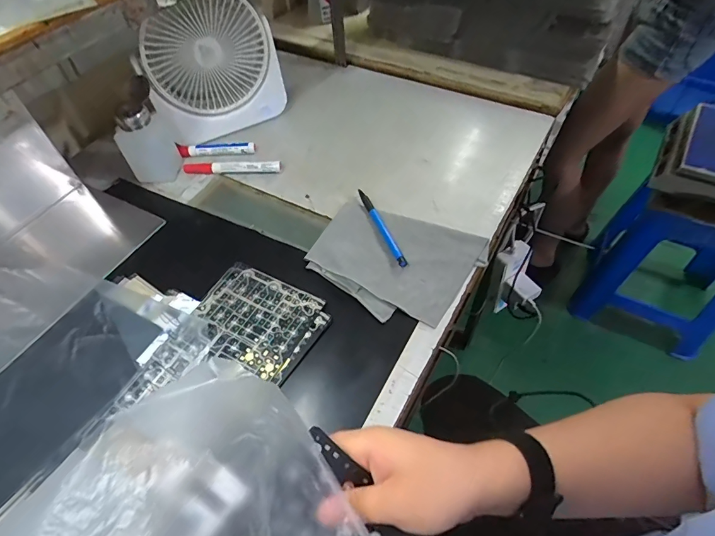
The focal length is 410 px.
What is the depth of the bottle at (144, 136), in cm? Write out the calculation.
Edges: (129, 84), (179, 170)
True span across the line of sight ≈ 13.4 cm
Span in the image = sqrt((179 - 129)^2 + (170 - 84)^2) = 99 px
Depth = focal length * true span / span in the image = 410 * 13.4 / 99 = 55.5 cm
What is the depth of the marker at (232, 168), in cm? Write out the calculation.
Edges: (182, 168), (282, 167)
True span across the line of sight ≈ 14.2 cm
Span in the image = sqrt((282 - 182)^2 + (168 - 167)^2) = 100 px
Depth = focal length * true span / span in the image = 410 * 14.2 / 100 = 58.2 cm
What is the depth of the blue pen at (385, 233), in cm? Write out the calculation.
Edges: (358, 188), (404, 266)
True span across the line of sight ≈ 11.0 cm
Span in the image = sqrt((404 - 358)^2 + (266 - 188)^2) = 91 px
Depth = focal length * true span / span in the image = 410 * 11.0 / 91 = 49.6 cm
